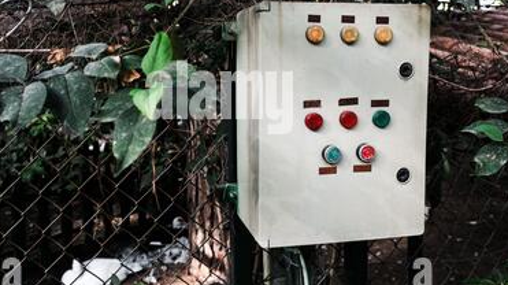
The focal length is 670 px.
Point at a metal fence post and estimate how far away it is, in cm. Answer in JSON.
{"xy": [237, 228], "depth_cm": 132.3}
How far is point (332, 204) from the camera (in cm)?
114.0
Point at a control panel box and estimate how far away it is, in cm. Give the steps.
Position in the image: (332, 122)
Edge pixels: (323, 243), (337, 4)
Size in pixels = √((337 - 323)² + (243 - 4)²) = 239 px
Actual size ≈ 40.2 cm
Depth = focal length × actual size / size in pixels = 670 × 40.2 / 239 = 112.7 cm
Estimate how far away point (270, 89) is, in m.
1.10
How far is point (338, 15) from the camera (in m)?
1.12
